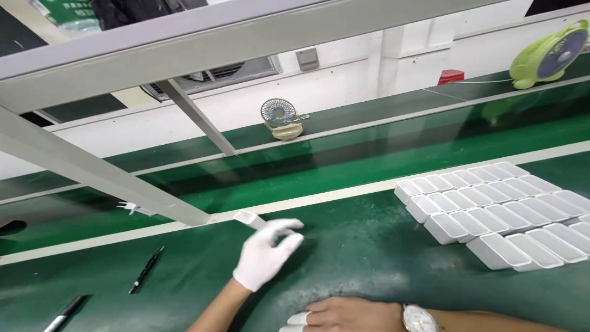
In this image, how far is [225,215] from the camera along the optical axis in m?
0.514

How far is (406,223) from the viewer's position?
0.340m

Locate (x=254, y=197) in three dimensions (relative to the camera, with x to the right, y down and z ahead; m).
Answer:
(-0.129, 0.135, 0.566)

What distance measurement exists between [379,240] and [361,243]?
0.039 meters

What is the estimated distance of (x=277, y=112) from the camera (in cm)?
77.5

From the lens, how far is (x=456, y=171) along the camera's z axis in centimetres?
36.5

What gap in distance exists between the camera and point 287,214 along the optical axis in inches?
17.93

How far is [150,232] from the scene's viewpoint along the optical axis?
0.541m

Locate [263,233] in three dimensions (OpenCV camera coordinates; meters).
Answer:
(-0.053, 0.153, 0.292)

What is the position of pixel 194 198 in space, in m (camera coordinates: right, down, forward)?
(-0.361, 0.158, 0.661)

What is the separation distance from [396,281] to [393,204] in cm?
20.2

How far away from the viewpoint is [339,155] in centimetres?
146.1

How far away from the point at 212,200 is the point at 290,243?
0.425 m

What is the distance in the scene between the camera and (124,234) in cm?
55.6

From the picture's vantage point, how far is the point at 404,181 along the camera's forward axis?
380 mm

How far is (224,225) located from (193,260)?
113 mm
